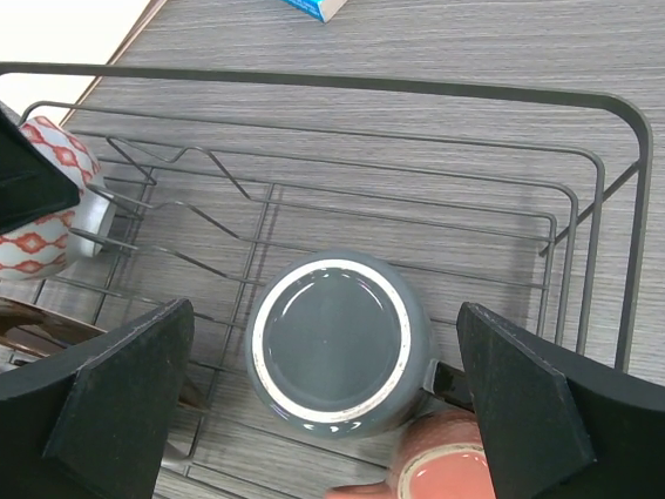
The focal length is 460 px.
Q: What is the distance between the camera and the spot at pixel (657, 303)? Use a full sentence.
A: The distance between the lens and the spot at pixel (657, 303) is 27.1 centimeters.
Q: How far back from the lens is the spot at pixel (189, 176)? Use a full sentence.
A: Relative to the camera, the spot at pixel (189, 176) sits at a depth of 38.1 centimeters.
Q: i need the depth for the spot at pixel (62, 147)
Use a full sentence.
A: Measured from the camera, the spot at pixel (62, 147) is 28.8 centimeters away.
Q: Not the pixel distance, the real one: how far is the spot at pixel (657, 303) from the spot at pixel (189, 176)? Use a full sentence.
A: The Euclidean distance from the spot at pixel (657, 303) to the spot at pixel (189, 176) measures 34.4 centimeters.
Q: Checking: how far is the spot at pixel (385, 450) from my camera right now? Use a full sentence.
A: The spot at pixel (385, 450) lies at roughly 28.0 centimeters from the camera.
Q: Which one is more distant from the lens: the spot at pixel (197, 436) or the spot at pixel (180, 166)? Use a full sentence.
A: Measured from the camera, the farther of the spot at pixel (197, 436) and the spot at pixel (180, 166) is the spot at pixel (180, 166).
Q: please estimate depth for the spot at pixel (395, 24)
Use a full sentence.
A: The range from the camera to the spot at pixel (395, 24) is 38.0 centimeters.
